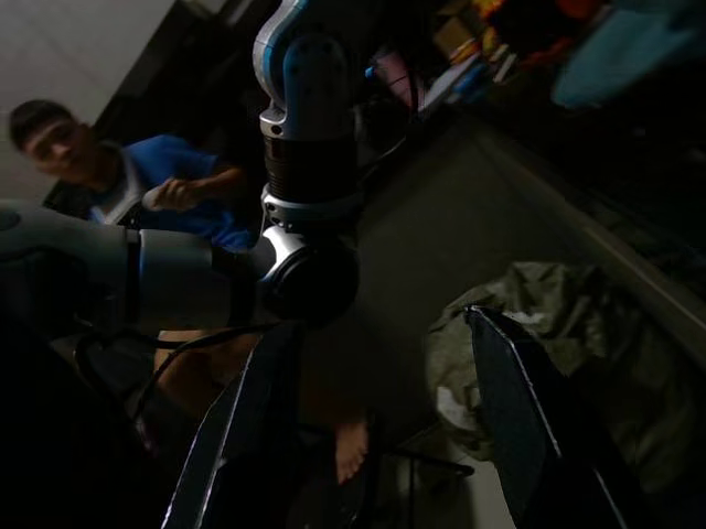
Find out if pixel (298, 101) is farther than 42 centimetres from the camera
no
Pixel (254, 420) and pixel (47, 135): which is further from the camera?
pixel (47, 135)
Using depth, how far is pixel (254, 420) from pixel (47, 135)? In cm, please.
133.7
